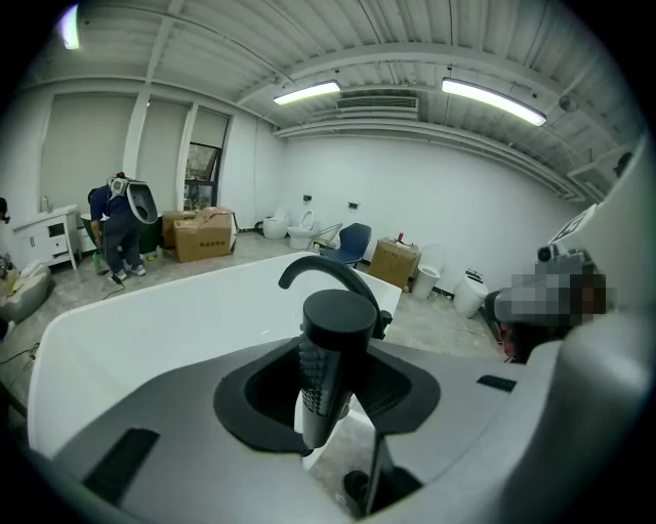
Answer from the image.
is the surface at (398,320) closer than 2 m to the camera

yes

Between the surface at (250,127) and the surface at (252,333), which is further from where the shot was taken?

the surface at (250,127)

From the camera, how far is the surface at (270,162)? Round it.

3.3 m

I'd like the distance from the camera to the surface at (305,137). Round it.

3.0 m

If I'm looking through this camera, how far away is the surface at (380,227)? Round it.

2.8 m

